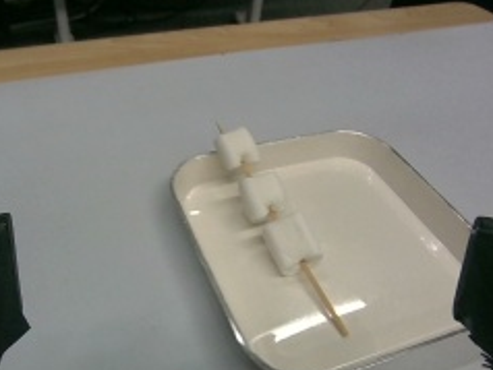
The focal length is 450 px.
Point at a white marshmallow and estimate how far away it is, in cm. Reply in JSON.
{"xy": [286, 236], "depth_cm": 24.2}
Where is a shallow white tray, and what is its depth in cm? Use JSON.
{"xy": [388, 228], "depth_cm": 26.7}
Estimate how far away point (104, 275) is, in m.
0.235
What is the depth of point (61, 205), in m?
0.269
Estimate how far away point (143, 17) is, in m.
1.854
